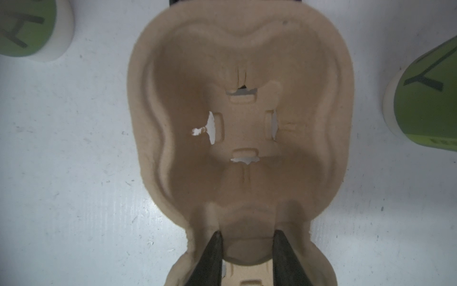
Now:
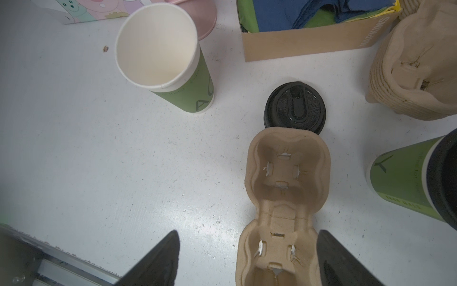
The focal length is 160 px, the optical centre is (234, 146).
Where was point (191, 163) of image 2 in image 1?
[74, 160]
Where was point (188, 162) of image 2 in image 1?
[66, 159]
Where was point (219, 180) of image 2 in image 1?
[132, 176]
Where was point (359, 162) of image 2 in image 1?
[370, 87]
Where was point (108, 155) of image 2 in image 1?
out of view
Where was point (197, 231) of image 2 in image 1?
[118, 268]
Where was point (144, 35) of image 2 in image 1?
out of view
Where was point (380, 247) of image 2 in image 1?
[408, 219]
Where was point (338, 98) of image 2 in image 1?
out of view
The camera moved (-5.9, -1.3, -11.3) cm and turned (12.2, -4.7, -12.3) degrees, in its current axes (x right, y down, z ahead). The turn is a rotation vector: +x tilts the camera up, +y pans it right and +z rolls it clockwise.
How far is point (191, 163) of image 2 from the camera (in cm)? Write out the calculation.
Same point in image 1: (74, 160)
Lens distortion: small
Without the rotation = (74, 160) rotated by (-12.2, 4.7, 12.3) degrees = (93, 161)
Shift in x = 93 − 191 = -98 px
Pixels from centre = 93 − 234 = -141 px
Depth = (focal length × move right − pixels from centre × move ahead) ÷ shift = (160 × (-5.9) − (-141) × (-11.3)) ÷ (-98) = (-944 − 1593.3) ÷ (-98) = -2537.3 ÷ (-98) = 25.9 cm
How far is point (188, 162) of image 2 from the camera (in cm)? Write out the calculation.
Same point in image 1: (66, 159)
Lens distortion: small
Without the rotation = (66, 159) rotated by (-12.2, 4.7, 12.3) degrees = (87, 158)
Shift in x = 87 − 188 = -101 px
Pixels from centre = 87 − 234 = -147 px
Depth = (focal length × move right − pixels from centre × move ahead) ÷ shift = (160 × (-5.9) − (-147) × (-11.3)) ÷ (-101) = (-944 − 1661.1) ÷ (-101) = -2605.1 ÷ (-101) = 25.8 cm
